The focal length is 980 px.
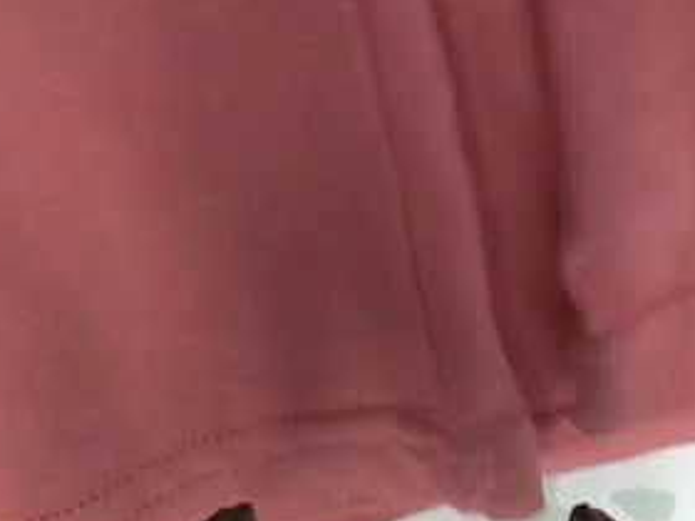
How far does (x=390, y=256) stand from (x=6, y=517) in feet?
0.272

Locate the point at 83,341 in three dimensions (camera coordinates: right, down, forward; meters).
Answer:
(-0.039, 0.012, 0.146)

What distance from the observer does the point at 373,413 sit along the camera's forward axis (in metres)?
0.157

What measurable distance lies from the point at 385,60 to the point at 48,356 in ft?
0.219

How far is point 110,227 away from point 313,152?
0.029 m

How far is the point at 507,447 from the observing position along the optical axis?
15.6cm

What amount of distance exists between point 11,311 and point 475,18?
0.076 m

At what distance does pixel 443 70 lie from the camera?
124 millimetres

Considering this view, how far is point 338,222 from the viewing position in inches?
5.35

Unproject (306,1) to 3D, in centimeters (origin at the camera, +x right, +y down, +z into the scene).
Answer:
(-0.4, -3.0, 11.9)

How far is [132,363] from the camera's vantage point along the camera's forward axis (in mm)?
149

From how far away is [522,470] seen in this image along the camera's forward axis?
15.9 centimetres

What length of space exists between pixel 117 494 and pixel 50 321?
0.038 m

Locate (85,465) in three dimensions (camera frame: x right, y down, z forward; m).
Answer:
(-0.043, 0.034, 0.161)

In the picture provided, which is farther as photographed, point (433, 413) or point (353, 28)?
point (433, 413)

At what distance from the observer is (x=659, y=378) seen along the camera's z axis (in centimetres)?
15.1

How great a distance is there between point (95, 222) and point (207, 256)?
0.050 ft

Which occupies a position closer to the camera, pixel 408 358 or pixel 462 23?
pixel 462 23

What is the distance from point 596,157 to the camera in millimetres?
127

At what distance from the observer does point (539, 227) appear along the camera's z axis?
0.449ft

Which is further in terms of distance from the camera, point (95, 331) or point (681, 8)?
point (95, 331)
